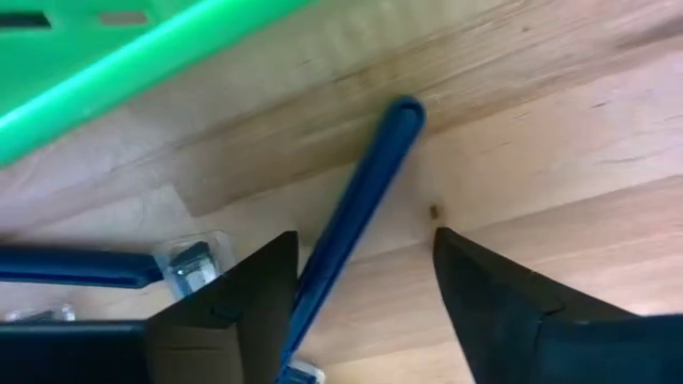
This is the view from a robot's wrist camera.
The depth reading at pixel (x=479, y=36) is 8.6 centimeters.
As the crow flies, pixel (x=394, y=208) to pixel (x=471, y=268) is 2.9 centimeters.
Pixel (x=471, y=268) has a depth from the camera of 8.7 centimeters.
